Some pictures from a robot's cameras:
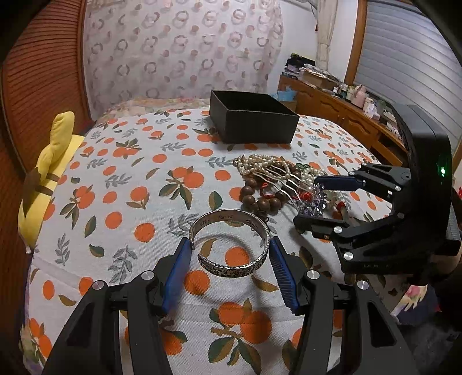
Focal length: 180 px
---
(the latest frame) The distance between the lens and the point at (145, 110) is 103 cm.
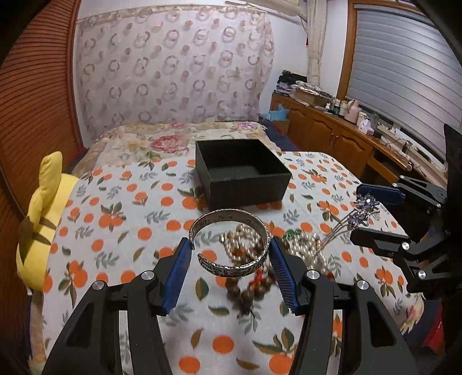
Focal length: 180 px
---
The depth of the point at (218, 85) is 179 cm.
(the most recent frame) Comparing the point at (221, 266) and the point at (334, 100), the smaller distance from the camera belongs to the point at (221, 266).
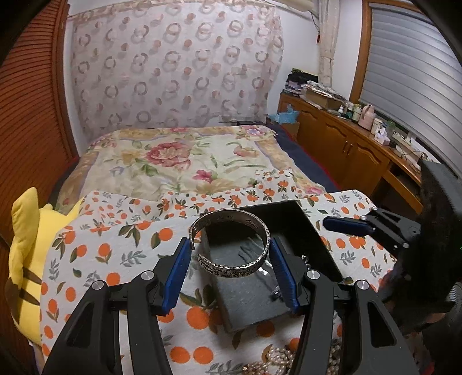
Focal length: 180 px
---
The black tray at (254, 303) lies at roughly 17 cm from the camera.
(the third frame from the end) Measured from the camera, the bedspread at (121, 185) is 19 cm away.
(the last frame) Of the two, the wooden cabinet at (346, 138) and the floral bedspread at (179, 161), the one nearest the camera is the floral bedspread.
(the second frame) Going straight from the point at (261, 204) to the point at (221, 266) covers 19 cm.
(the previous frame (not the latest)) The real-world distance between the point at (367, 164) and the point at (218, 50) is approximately 190 cm.
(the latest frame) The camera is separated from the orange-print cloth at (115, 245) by 21 cm.
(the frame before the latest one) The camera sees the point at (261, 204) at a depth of 29 cm.
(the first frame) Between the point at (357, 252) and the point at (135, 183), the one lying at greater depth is the point at (135, 183).
